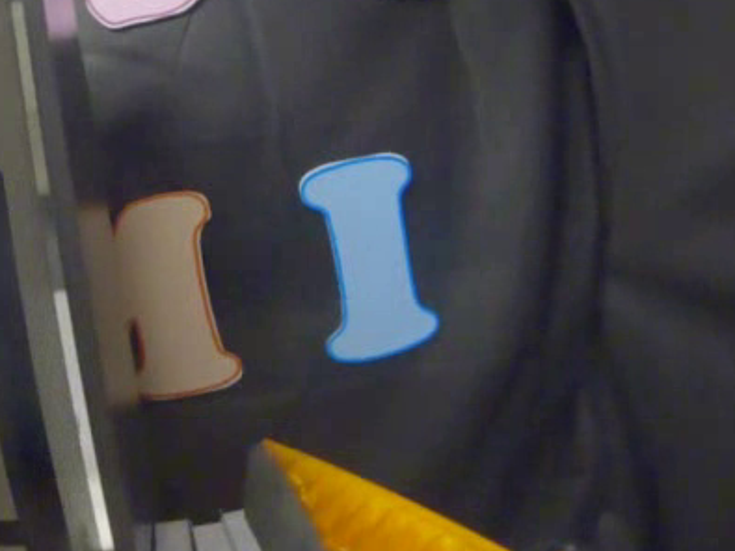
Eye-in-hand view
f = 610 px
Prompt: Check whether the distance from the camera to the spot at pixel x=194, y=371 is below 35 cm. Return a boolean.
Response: False

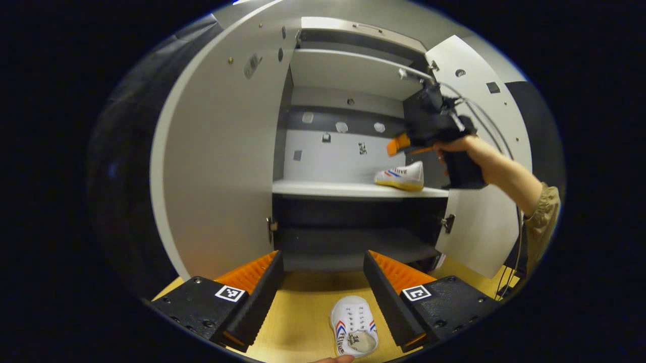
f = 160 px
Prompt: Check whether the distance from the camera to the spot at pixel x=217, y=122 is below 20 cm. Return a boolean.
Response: True

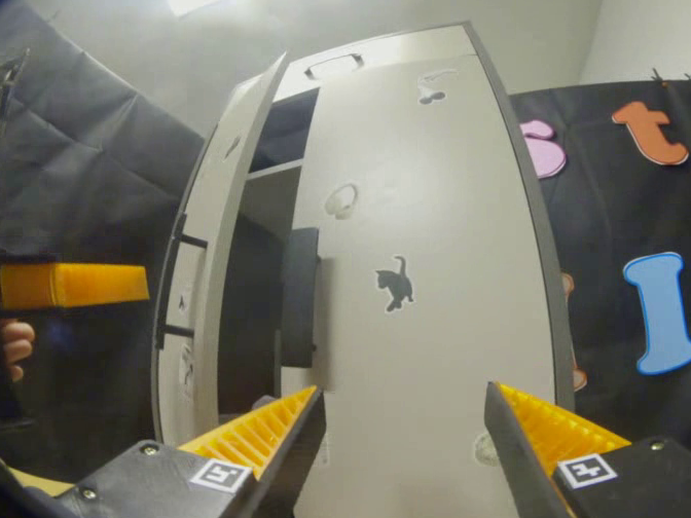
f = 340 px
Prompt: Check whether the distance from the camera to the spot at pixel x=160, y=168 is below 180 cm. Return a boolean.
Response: True

